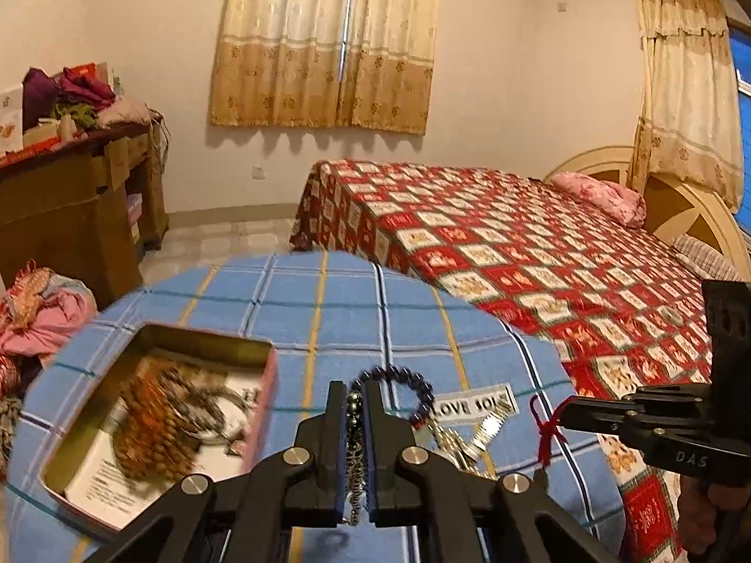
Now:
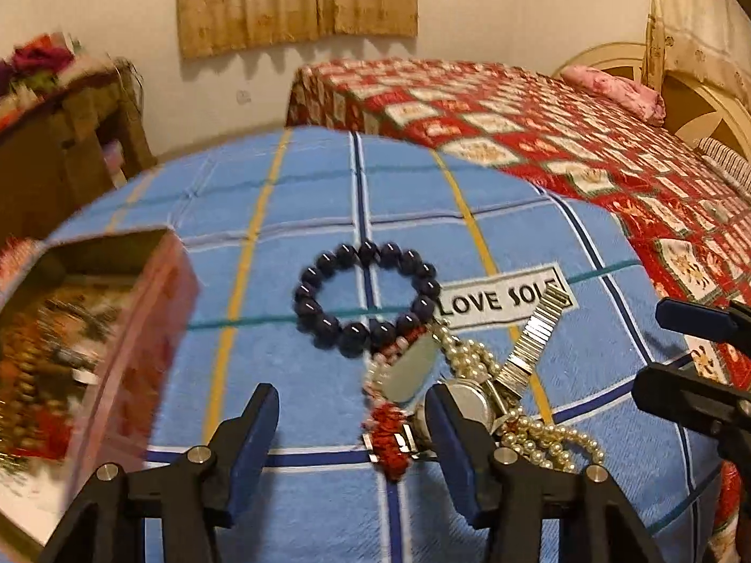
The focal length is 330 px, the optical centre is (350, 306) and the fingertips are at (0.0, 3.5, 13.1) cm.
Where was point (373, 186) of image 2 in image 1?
[392, 320]
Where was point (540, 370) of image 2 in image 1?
[490, 449]
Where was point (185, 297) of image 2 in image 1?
[274, 389]
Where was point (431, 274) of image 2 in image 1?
[429, 389]
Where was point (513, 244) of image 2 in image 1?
[481, 371]
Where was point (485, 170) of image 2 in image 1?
[470, 309]
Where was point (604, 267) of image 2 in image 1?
[541, 386]
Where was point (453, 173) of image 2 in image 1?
[447, 311]
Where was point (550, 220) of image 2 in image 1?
[509, 354]
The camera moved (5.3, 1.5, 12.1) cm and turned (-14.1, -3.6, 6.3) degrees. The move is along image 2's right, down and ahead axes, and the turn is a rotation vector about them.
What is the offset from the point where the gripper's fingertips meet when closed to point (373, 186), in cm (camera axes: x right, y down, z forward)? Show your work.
Match in image 1: (392, 320)
Lens distortion: too large to triangulate
Depth ≈ 25.9 cm
Right of the camera ≈ 1.9 cm
Down from the camera ≈ -9.9 cm
From the fingertips = (right, down, depth) - fingertips = (1.9, -9.9, 25.9) - (0.0, 3.5, 13.1) = (1.9, -13.4, 12.8) cm
Between the fingers? no
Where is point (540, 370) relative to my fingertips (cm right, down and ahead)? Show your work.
Match in image 1: (490, 449)
Lens distortion: too large to triangulate
Depth ≈ 14.7 cm
Right of the camera ≈ 9.8 cm
Down from the camera ≈ 3.3 cm
From the fingertips = (right, down, depth) - fingertips = (9.8, 3.3, 14.7) - (0.0, 3.5, 13.1) = (9.8, -0.2, 1.6) cm
Between the fingers? no
